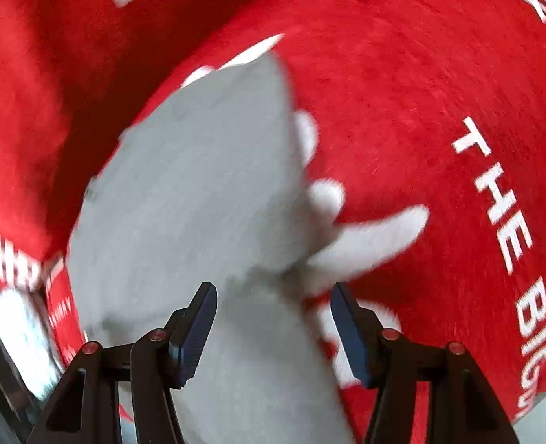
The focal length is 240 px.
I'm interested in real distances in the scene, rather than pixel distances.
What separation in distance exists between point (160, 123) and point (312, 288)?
226 mm

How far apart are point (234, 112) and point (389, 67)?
0.128 meters

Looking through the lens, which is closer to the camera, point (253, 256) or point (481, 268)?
point (481, 268)

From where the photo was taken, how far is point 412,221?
0.129 metres

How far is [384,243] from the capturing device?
0.137 m

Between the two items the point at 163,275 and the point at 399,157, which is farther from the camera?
the point at 163,275

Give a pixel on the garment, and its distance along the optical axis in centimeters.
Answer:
(199, 194), 20.1 centimeters

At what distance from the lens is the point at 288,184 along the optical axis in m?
0.164

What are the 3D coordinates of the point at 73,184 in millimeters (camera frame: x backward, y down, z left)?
(-300, -64, 331)

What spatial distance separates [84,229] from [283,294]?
0.393 m

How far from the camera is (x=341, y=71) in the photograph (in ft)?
0.481

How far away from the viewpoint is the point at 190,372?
0.072 metres

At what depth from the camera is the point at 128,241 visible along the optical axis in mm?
256

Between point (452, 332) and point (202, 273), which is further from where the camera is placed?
point (202, 273)

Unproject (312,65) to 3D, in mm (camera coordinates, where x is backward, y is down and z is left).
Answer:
(-156, -119, -30)

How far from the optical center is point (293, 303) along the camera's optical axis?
6.22 inches

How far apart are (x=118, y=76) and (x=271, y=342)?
0.301 metres

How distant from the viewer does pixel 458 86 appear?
0.109 metres
